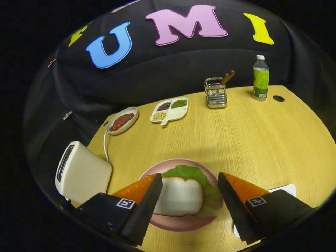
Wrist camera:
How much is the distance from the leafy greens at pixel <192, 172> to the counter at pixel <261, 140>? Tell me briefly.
Roughly 0.198m.

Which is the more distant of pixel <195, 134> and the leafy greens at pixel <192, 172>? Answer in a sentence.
Pixel <195, 134> is further.

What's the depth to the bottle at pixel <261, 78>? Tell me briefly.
0.265m, roughly.

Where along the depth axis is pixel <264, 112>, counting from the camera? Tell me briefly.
Roughly 0.280m from the viewpoint.

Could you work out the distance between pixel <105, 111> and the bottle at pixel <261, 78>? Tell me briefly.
Straight line: 0.976m.

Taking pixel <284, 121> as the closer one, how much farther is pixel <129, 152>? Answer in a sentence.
It's 0.177m farther away.

